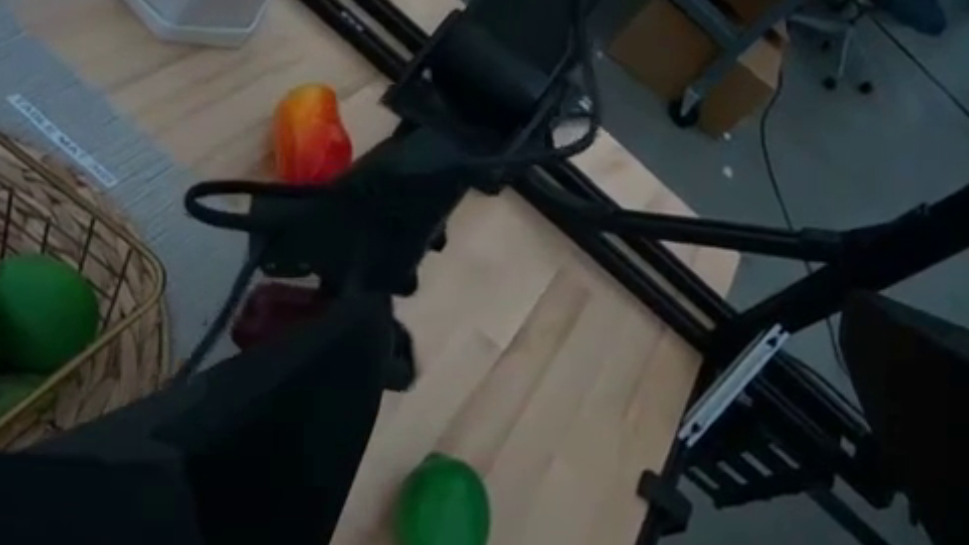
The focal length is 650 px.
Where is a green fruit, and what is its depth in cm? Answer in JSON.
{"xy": [41, 296], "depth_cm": 35.5}
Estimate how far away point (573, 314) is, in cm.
68.2
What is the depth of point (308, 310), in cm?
46.5
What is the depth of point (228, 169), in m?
0.555
